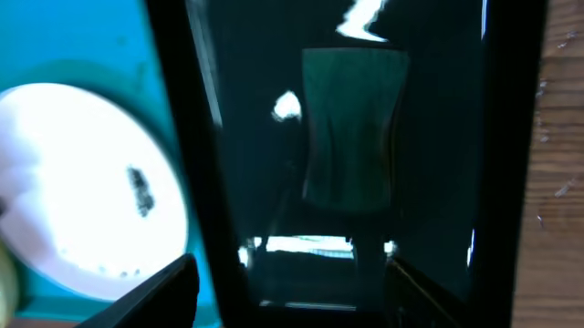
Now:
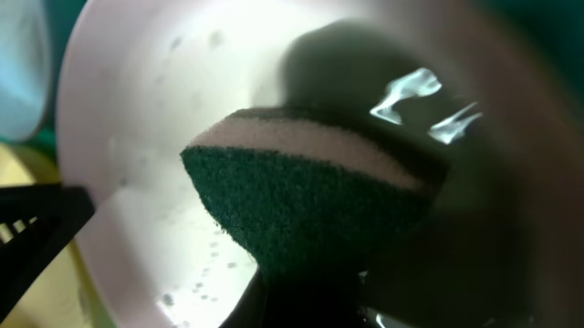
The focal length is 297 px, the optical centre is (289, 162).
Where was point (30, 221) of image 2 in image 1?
out of view
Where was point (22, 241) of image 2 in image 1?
out of view
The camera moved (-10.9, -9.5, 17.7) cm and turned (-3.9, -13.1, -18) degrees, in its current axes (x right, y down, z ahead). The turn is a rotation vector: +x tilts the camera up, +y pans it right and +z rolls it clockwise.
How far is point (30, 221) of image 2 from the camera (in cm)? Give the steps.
Match in image 1: out of view, so can't triangulate
Depth ~ 12.4 cm
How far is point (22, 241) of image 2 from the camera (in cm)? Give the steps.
Match in image 1: out of view, so can't triangulate
Depth ~ 11.9 cm
